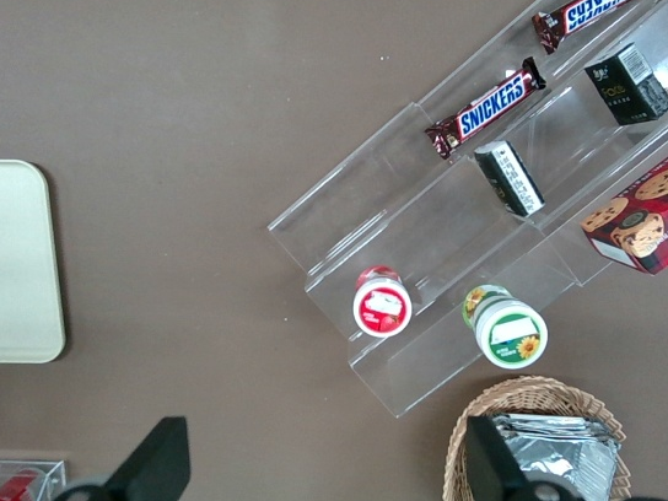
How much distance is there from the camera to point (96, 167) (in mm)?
596

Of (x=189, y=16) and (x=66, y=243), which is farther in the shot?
(x=66, y=243)

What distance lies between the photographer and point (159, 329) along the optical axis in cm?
63.4

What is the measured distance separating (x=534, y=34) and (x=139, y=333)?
23.40 inches

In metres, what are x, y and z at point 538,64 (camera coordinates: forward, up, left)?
(0.540, 0.210, -0.230)

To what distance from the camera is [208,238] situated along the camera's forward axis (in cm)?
60.8

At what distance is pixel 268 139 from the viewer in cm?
58.0

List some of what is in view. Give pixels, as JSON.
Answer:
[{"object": "cream tray", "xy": [4, 264]}]

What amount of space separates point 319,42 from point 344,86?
0.179 feet

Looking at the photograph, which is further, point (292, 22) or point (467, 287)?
point (467, 287)

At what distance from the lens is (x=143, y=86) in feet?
1.888

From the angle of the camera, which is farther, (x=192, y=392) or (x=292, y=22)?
(x=192, y=392)

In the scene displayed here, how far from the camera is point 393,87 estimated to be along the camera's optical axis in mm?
564

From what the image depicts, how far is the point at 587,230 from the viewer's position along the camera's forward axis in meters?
0.424

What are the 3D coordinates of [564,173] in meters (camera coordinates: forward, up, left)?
(0.566, 0.091, -0.273)

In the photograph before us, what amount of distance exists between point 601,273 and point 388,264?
26.8 cm

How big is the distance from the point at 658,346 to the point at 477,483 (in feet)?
2.054

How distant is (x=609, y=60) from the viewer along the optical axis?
416mm
